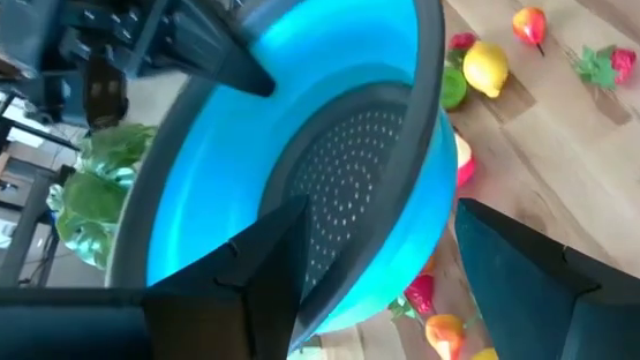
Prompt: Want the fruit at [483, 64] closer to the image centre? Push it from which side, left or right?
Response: right

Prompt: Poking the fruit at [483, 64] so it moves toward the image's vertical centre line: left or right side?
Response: right

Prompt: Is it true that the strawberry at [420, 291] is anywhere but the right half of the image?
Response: no

